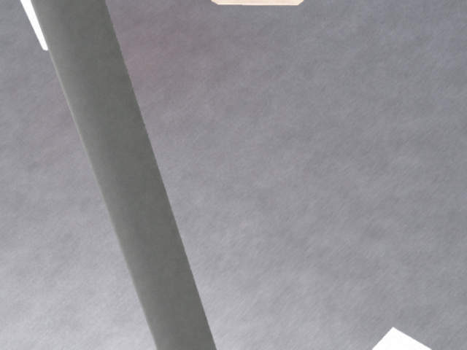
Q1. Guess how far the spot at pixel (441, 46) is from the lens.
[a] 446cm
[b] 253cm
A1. b

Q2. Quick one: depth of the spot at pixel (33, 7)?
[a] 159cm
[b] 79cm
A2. b

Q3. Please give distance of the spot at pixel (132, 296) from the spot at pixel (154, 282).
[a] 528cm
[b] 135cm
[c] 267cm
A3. b

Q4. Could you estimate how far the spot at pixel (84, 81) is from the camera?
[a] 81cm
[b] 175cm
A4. a

